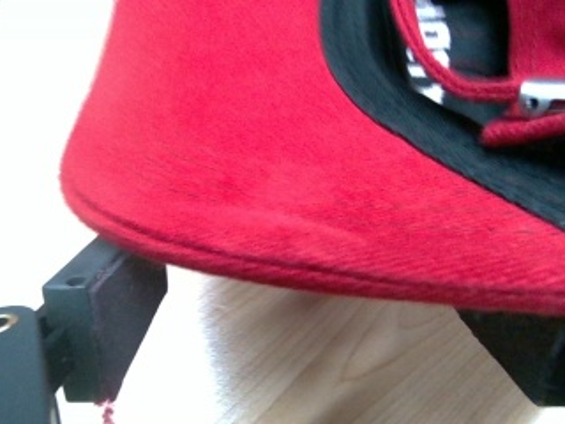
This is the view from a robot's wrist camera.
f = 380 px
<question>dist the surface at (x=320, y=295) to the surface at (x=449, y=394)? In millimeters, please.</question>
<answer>57 mm</answer>
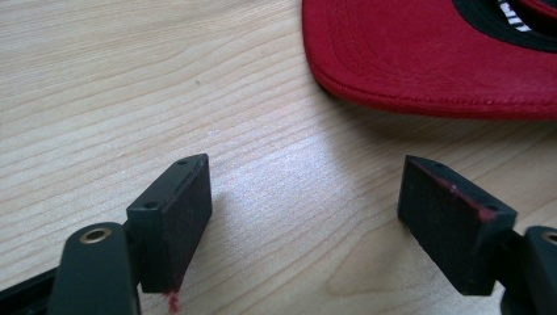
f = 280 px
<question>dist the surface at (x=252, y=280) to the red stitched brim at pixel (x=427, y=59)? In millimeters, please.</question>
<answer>124 mm</answer>
